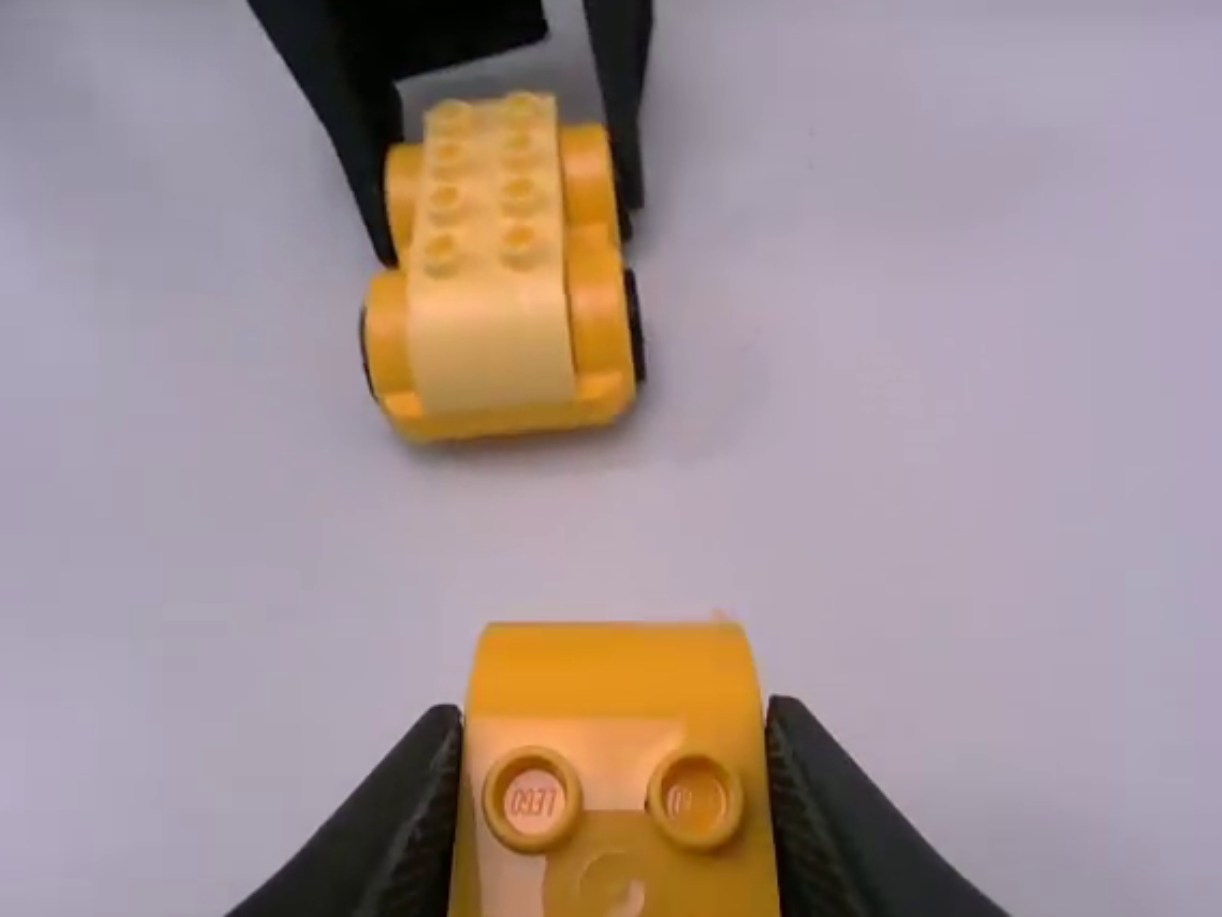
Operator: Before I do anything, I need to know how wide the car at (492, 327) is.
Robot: 55mm
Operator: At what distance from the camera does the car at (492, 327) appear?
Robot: 174mm
